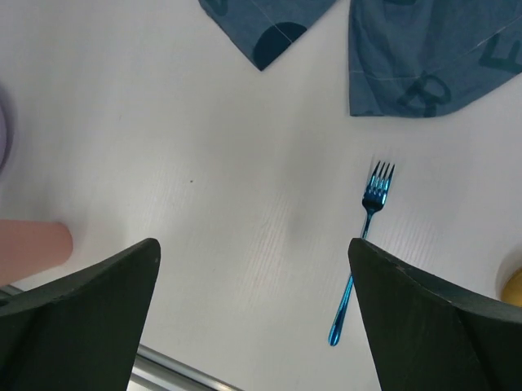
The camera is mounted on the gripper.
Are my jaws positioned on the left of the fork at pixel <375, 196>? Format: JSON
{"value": true}
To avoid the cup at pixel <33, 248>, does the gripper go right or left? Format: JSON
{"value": "right"}
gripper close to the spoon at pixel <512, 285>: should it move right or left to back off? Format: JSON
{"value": "left"}
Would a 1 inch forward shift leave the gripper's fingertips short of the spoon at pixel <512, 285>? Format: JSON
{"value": true}
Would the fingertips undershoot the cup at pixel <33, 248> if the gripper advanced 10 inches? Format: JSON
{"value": false}
